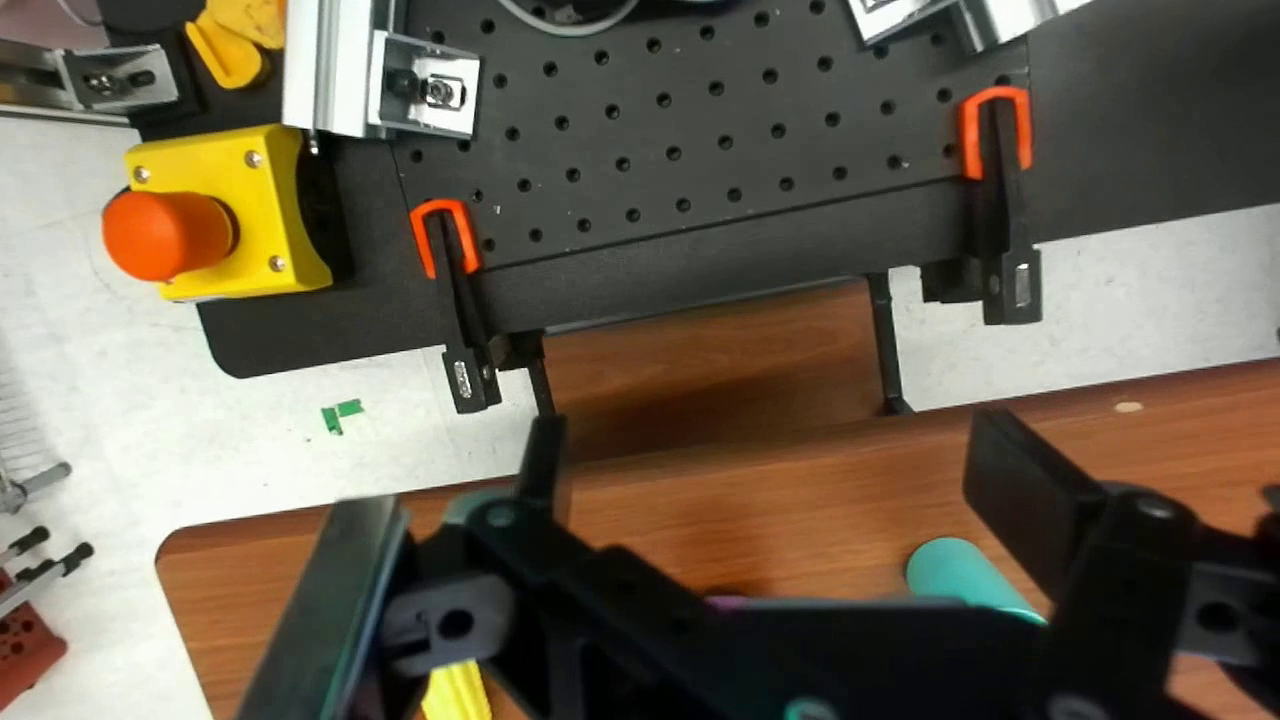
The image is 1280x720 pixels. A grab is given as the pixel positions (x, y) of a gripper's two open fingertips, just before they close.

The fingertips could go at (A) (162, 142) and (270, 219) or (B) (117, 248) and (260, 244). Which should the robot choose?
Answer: B

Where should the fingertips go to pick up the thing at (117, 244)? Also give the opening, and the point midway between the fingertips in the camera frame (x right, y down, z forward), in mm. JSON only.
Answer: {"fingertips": [[165, 163], [205, 296]], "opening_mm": 60, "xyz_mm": [-207, -60, 333]}

